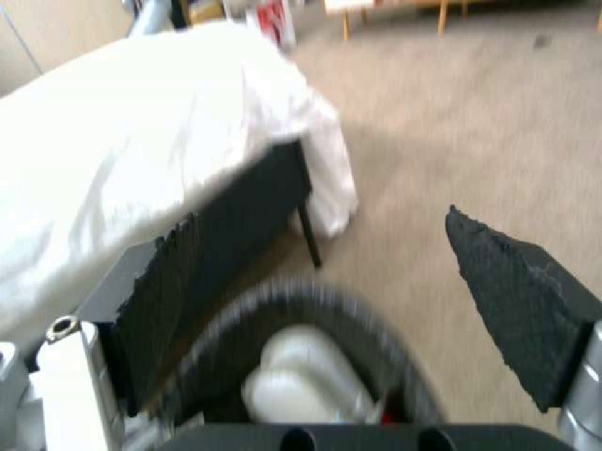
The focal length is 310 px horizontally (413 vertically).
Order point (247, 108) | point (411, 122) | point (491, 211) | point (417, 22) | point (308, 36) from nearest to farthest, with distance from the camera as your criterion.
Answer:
point (247, 108), point (491, 211), point (411, 122), point (417, 22), point (308, 36)

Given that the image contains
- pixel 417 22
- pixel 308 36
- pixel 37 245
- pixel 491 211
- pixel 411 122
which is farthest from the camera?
pixel 308 36

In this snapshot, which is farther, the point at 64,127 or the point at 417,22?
the point at 417,22

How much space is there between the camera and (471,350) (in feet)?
1.95

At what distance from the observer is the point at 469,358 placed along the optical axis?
588mm

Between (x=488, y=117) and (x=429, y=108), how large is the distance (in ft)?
0.73

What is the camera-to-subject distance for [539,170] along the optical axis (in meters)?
0.81

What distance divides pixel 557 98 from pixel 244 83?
0.99m

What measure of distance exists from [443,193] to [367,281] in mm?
311

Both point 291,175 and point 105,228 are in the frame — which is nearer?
point 105,228

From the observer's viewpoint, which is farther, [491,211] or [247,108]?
[491,211]

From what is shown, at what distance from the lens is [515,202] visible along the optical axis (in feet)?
2.55

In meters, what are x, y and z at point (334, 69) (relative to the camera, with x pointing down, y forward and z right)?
(-0.681, 1.812, 0.186)

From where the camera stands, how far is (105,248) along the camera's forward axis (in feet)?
1.67

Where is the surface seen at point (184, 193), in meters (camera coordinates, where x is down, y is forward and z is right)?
(-0.041, 0.554, -0.214)

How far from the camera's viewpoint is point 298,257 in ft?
3.05

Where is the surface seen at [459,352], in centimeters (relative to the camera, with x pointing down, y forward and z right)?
(19.2, 60.0, 30.7)

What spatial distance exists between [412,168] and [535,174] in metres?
0.32

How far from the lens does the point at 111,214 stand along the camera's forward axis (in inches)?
19.80

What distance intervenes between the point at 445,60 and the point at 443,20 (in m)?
0.31

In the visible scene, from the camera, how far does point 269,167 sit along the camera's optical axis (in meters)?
0.68

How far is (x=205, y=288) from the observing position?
0.68 meters

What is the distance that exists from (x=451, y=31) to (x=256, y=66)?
4.531 feet
